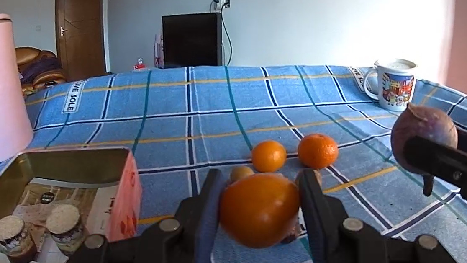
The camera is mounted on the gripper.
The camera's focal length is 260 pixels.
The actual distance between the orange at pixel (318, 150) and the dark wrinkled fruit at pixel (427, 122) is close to 155 millimeters.
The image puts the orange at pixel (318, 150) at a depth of 278 millimeters.
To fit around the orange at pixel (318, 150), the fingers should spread 47 millimeters.
